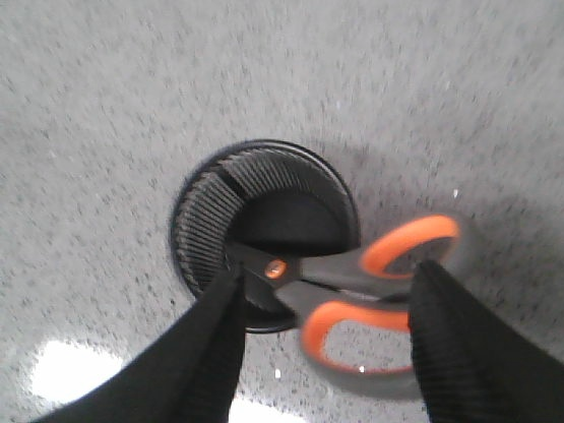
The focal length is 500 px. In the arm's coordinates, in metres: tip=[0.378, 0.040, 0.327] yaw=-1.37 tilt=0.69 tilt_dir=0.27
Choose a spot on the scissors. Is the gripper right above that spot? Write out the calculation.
Scissors: at (330, 290)
Where the gripper would land: (342, 316)
Gap right in the picture ≈ -0.004 m
Gap up in the picture ≈ 0.010 m
Picture right, in the arm's axes = (cos(yaw), sin(yaw)) = (cos(-1.37), sin(-1.37)) = (0.199, -0.980)
Picture up, in the arm's axes = (-sin(yaw), cos(yaw)) = (0.980, 0.199)
Move = gap right × picture right + gap up × picture up = -0.004 × (0.199, -0.980) + 0.010 × (0.980, 0.199) = (0.009, 0.006) m
New position = tip + move = (0.378, 0.040) + (0.009, 0.006) = (0.387, 0.046) m
Length of the move = √(0.009² + 0.006²) = 0.011 m
Lined up (within 0.02 m)? 0.011 < 0.02, so yes
